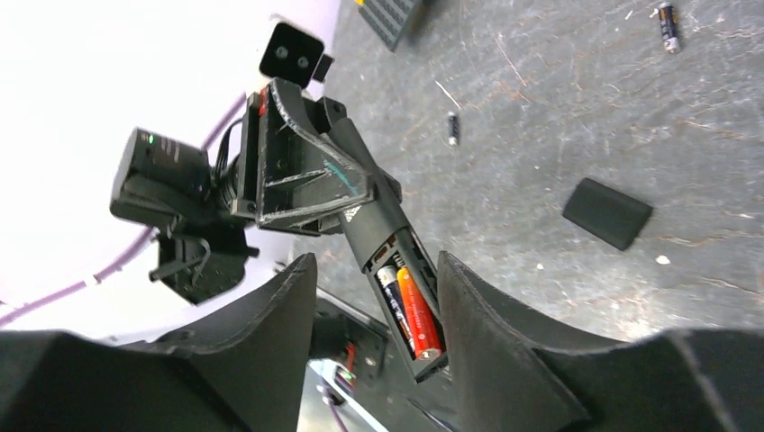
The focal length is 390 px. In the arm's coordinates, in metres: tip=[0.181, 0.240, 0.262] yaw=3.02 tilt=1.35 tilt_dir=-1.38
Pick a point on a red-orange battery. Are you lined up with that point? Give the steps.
Red-orange battery: pixel (420, 312)
Going straight down, the gripper lands at: (645, 297)
Gap right in the image ≈ -0.009 m
Gap up in the image ≈ -0.017 m
Image right, in the arm's axes = (cos(yaw), sin(yaw)) = (cos(3.02), sin(3.02)) = (-0.993, 0.121)
Image up, in the arm's axes = (-sin(yaw), cos(yaw)) = (-0.121, -0.993)
Move = gap right × image right + gap up × image up = -0.009 × (-0.993, 0.121) + (-0.017) × (-0.121, -0.993) = (0.011, 0.016) m
Goal = tip + move = (0.181, 0.240) + (0.011, 0.016) = (0.192, 0.256) m
Length of the move = √(0.011² + 0.016²) = 0.019 m
Lined up (within 0.02 m)? 0.019 < 0.02, so yes
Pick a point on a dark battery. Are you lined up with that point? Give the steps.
Dark battery: pixel (393, 297)
Going straight down, the gripper lands at: (645, 297)
Gap right in the image ≈ -0.028 m
Gap up in the image ≈ -0.009 m
Image right, in the arm's axes = (cos(yaw), sin(yaw)) = (cos(3.02), sin(3.02)) = (-0.993, 0.121)
Image up, in the arm's axes = (-sin(yaw), cos(yaw)) = (-0.121, -0.993)
Move = gap right × image right + gap up × image up = -0.028 × (-0.993, 0.121) + (-0.009) × (-0.121, -0.993) = (0.029, 0.006) m
Goal = tip + move = (0.181, 0.240) + (0.029, 0.006) = (0.210, 0.246) m
Length of the move = √(0.029² + 0.006²) = 0.030 m
Lined up (within 0.02 m)? 0.030 ≥ 0.02, so no
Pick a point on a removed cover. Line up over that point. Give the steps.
Removed cover: pixel (606, 212)
Going straight down, the gripper lands at: (645, 297)
Gap right in the image ≈ -0.011 m
Gap up in the image ≈ 0.069 m
Image right, in the arm's axes = (cos(yaw), sin(yaw)) = (cos(3.02), sin(3.02)) = (-0.993, 0.121)
Image up, in the arm's axes = (-sin(yaw), cos(yaw)) = (-0.121, -0.993)
Move = gap right × image right + gap up × image up = -0.011 × (-0.993, 0.121) + 0.069 × (-0.121, -0.993) = (0.003, -0.070) m
Goal = tip + move = (0.181, 0.240) + (0.003, -0.070) = (0.184, 0.170) m
Length of the move = √(0.003² + (-0.070)²) = 0.070 m
Lined up to begin with (within 0.02 m)? 0.070 ≥ 0.02, so no
